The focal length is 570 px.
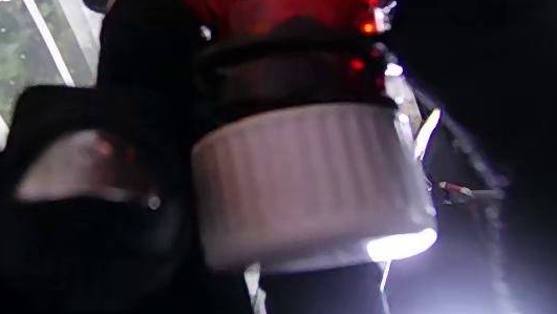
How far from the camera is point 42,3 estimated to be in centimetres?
54.9

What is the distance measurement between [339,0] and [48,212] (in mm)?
52

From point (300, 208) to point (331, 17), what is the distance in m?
0.028

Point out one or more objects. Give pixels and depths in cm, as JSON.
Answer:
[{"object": "white ribbed screw cap", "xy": [307, 182], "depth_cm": 7.7}]

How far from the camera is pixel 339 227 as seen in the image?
77 millimetres

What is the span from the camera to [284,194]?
0.250 feet

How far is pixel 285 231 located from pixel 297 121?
14 mm

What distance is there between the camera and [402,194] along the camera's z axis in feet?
0.263

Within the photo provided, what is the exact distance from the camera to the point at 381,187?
0.259 feet

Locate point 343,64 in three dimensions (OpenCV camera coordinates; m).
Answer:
(0.009, -0.013, 0.085)

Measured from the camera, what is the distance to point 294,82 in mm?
81

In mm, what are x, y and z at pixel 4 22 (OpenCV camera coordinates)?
(-264, -128, 508)

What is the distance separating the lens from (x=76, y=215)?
59 mm

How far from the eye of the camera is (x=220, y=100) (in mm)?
82
